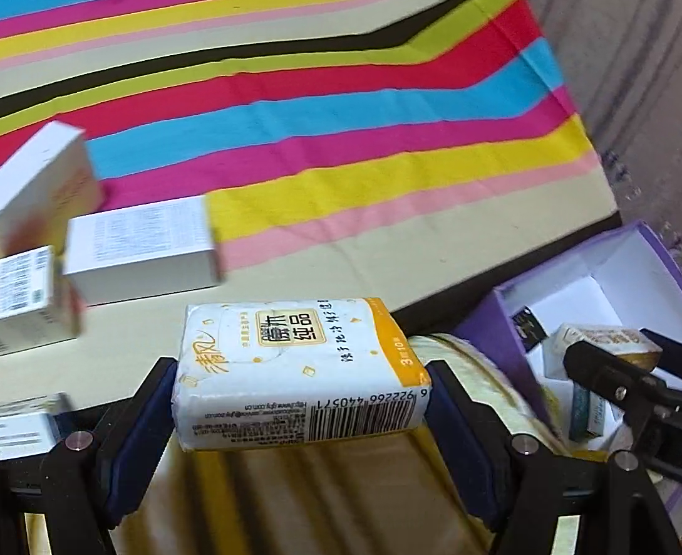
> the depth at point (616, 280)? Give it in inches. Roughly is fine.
16in from the camera.
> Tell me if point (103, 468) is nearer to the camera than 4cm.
No.
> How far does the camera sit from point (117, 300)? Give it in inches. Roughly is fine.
Roughly 8in.
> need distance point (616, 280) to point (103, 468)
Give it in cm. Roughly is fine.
Around 54cm, point to point.
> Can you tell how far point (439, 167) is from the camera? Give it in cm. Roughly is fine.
I'd say 32cm.
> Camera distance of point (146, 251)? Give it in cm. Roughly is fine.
Around 18cm.
